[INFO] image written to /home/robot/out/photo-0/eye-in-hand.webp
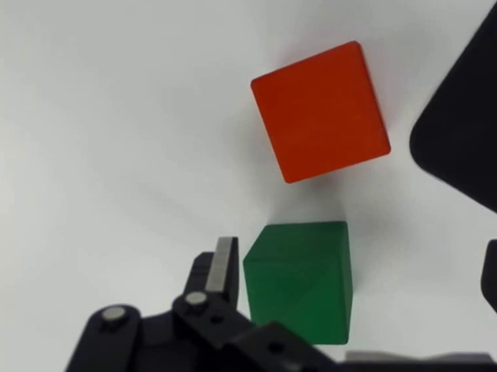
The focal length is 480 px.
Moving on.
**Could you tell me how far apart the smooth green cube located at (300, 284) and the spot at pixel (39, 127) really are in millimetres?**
198

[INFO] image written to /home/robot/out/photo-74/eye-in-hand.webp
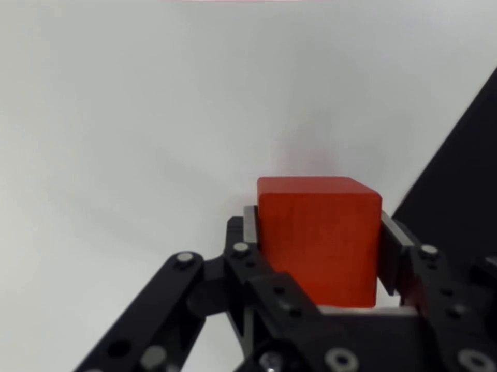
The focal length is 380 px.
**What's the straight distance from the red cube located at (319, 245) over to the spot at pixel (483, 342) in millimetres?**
82

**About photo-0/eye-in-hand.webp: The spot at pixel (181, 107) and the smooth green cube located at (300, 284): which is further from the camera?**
spot at pixel (181, 107)

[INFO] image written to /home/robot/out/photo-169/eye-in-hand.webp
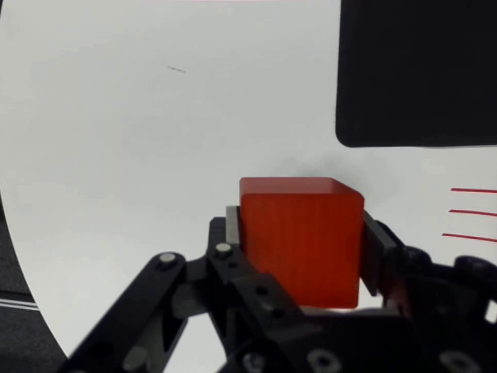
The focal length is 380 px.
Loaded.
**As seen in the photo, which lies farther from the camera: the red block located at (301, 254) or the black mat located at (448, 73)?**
black mat

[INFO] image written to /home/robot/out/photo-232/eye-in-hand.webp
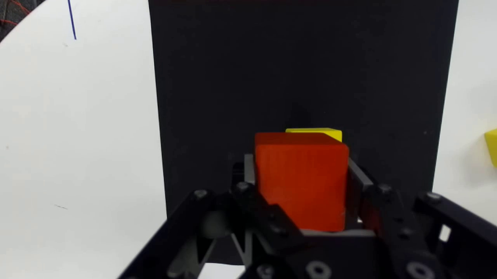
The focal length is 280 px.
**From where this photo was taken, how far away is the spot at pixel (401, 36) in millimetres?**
346

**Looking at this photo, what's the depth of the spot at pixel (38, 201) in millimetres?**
423

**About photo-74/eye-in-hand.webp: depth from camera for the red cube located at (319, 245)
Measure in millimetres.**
157

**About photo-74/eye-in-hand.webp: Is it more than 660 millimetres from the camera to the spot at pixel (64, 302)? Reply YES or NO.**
NO

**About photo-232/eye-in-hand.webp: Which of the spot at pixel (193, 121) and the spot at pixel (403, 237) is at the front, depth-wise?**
spot at pixel (403, 237)

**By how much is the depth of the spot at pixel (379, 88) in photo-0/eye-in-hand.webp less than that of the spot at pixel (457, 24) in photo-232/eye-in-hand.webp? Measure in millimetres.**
87

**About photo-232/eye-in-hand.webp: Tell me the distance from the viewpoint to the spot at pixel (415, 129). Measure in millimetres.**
367

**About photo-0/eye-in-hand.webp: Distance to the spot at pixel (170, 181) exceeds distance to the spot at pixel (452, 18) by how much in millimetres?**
70

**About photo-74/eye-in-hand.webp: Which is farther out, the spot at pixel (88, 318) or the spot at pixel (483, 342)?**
spot at pixel (88, 318)

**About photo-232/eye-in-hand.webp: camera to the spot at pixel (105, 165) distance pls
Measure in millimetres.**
403

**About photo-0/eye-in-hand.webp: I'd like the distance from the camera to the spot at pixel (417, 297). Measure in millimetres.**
280

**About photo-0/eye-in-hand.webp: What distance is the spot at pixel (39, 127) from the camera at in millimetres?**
320

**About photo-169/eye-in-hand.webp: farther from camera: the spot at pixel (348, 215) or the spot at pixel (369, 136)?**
spot at pixel (369, 136)

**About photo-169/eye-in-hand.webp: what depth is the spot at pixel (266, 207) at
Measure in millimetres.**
154

